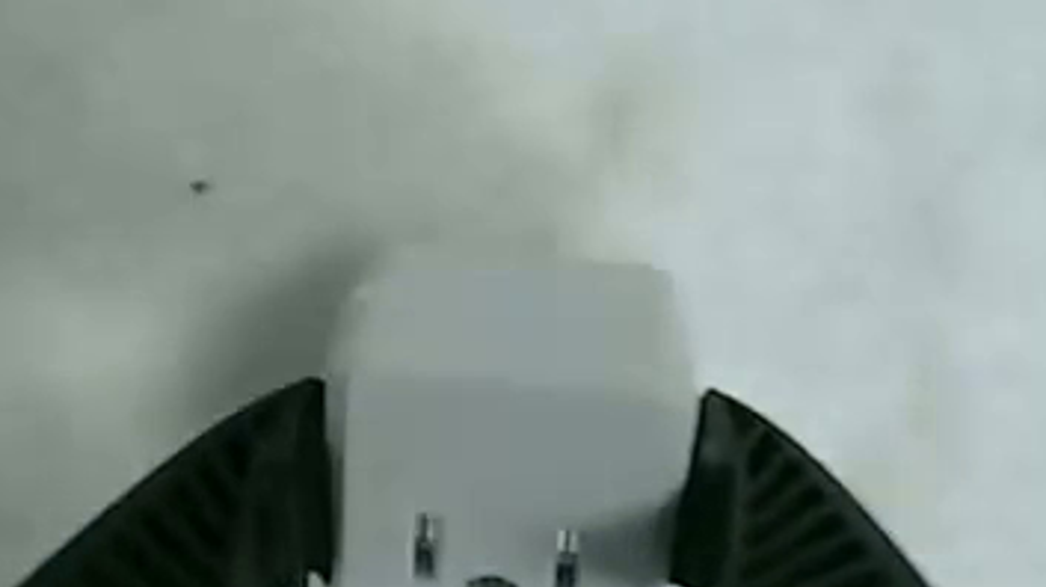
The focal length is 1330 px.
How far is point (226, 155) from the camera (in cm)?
14.5
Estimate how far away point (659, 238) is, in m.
0.148
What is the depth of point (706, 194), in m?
0.146
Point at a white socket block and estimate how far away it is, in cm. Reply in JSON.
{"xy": [499, 567], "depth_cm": 12.8}
